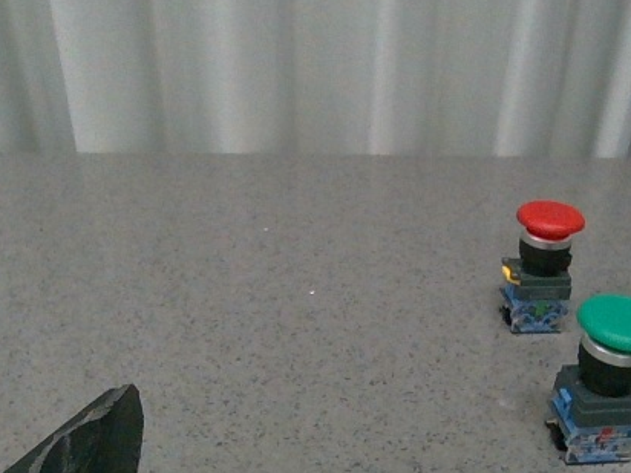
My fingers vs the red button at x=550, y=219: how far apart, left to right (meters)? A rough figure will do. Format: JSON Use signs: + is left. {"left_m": -0.12}
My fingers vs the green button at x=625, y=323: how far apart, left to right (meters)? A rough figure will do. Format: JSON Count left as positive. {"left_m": -0.12}
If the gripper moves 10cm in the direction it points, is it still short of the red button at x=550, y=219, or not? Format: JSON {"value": true}
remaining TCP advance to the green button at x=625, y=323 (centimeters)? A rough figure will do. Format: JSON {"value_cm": 13}
